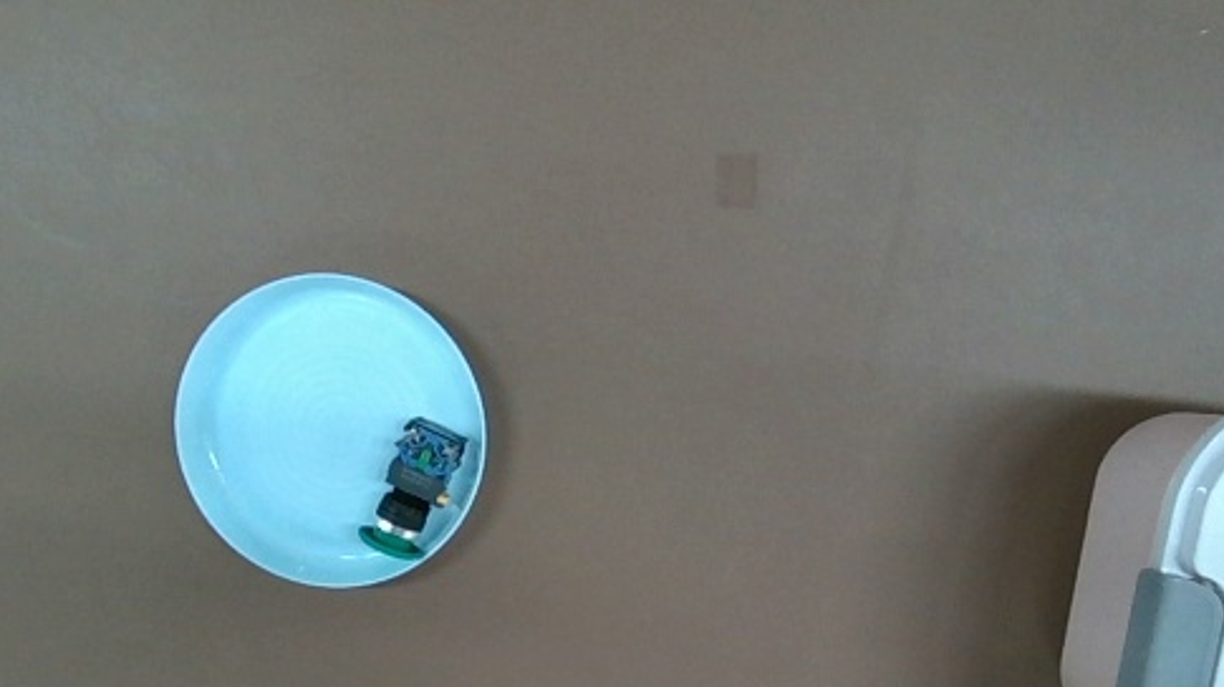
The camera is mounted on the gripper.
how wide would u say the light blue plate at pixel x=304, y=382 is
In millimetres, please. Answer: roughly 186 millimetres
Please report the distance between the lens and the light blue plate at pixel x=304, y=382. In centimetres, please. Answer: roughly 58.5 centimetres
